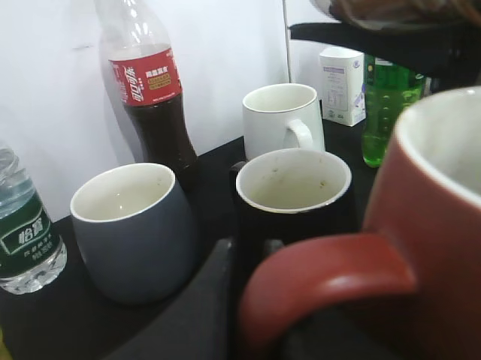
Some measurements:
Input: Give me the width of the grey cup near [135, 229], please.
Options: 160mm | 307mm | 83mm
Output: 83mm
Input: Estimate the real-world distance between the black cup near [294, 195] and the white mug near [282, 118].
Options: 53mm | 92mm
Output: 92mm
